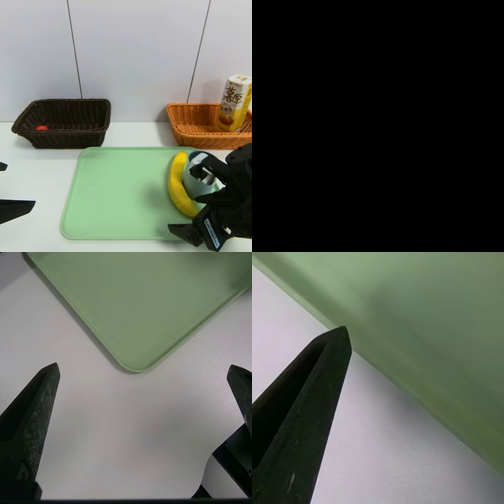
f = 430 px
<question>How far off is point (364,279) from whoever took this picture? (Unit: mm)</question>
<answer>170 millimetres.</answer>
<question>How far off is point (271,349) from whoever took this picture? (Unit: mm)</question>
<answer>188 millimetres.</answer>
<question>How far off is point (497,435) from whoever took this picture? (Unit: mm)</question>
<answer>156 millimetres.</answer>
